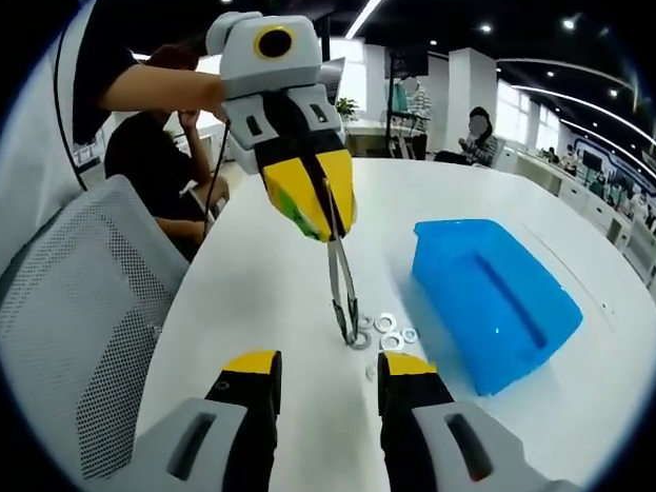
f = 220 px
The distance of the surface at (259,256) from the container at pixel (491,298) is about 264 millimetres.
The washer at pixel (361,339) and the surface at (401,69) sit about 2012 millimetres from each other.
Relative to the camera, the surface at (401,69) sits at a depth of 1325 millimetres.
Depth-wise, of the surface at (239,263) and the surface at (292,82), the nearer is the surface at (292,82).
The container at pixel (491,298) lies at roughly 181 millimetres from the camera.
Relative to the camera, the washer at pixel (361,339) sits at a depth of 161 millimetres.
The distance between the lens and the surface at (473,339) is 124 millimetres.
